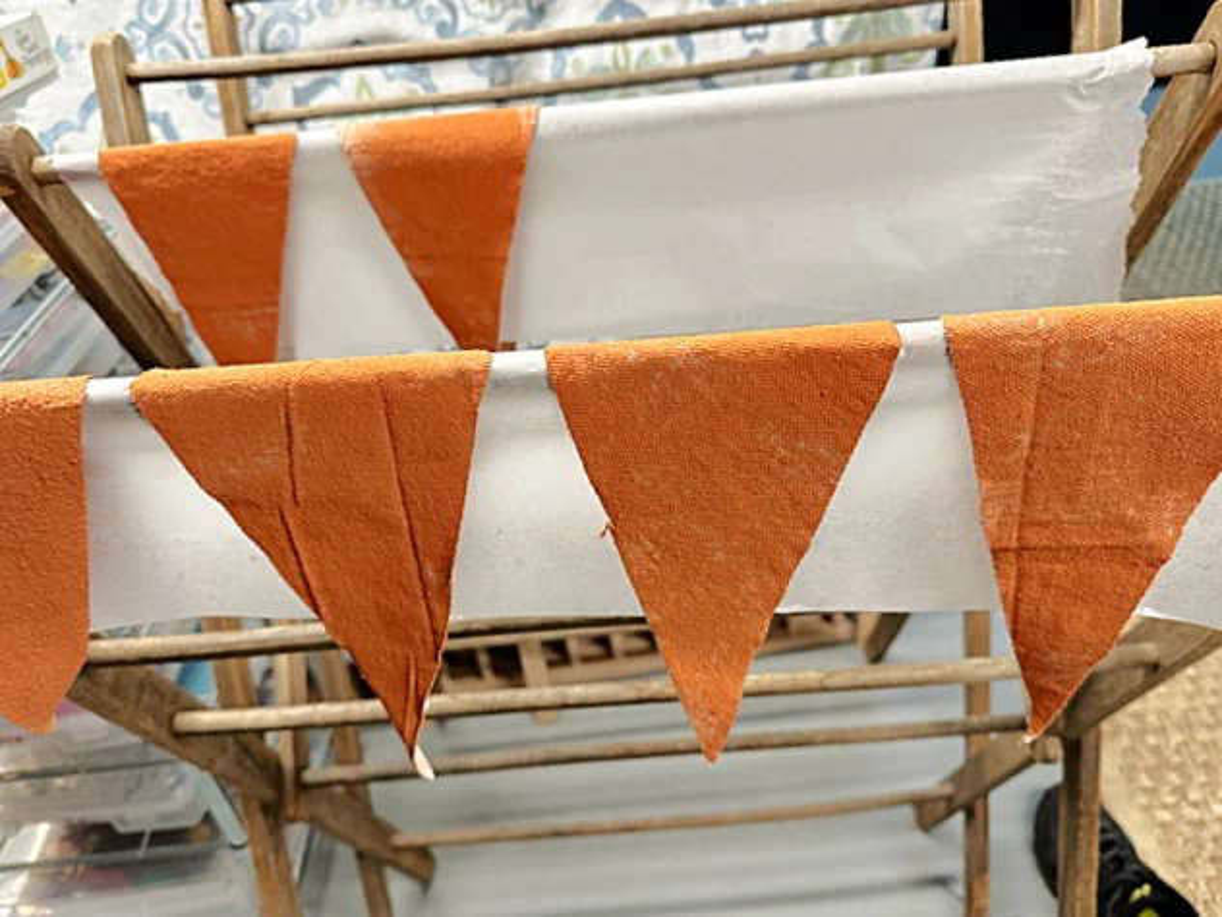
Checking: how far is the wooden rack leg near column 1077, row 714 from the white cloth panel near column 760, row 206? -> approx 31.5 cm
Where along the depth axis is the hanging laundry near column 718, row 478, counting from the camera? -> About 51.9 cm from the camera.
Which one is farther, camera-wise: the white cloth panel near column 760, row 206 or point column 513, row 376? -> The white cloth panel near column 760, row 206 is further away.
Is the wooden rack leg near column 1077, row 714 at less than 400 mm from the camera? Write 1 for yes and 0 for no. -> 0
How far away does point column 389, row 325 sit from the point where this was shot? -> I'd estimate 71.8 cm.
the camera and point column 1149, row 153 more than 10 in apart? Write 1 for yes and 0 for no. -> 1
